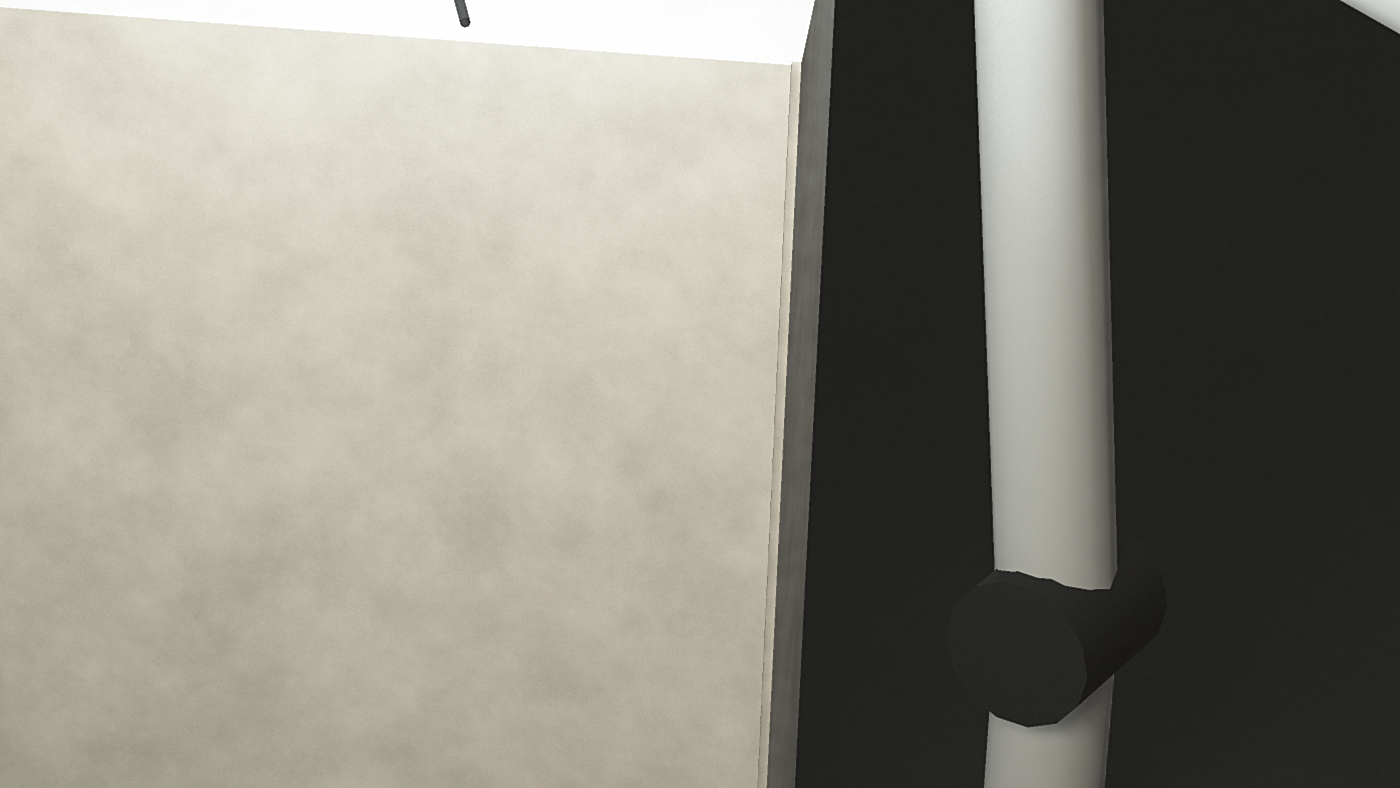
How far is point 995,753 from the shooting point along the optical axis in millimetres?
2907

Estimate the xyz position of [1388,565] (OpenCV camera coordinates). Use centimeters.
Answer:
(47.2, 11.8, 335.9)

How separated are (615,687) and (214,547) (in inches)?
9.06

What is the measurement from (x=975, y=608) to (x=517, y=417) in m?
0.380

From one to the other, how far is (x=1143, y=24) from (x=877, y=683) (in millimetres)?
1142

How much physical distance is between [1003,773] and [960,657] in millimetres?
85

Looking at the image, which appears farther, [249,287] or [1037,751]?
[1037,751]

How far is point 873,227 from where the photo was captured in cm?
380.9

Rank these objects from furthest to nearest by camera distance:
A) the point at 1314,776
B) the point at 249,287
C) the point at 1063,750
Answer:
1. the point at 1314,776
2. the point at 1063,750
3. the point at 249,287

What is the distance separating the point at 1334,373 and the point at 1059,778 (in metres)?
0.804

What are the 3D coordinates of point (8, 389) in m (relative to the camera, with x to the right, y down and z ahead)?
(-0.369, -0.002, 2.614)

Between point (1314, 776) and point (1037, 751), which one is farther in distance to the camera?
point (1314, 776)

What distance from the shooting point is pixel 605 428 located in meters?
2.587

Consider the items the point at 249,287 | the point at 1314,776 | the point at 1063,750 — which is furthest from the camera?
the point at 1314,776

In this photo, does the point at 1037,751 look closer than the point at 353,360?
No

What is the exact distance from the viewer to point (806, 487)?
285.1 cm

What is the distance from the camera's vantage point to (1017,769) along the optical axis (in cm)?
289.5

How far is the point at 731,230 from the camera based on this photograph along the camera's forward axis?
2.527 metres

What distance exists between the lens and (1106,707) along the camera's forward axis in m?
2.890

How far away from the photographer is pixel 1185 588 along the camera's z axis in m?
3.321

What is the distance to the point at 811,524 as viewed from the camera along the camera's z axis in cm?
338.2

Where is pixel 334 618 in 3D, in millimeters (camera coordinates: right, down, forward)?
(-198, 122, 2658)

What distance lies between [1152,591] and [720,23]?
536mm
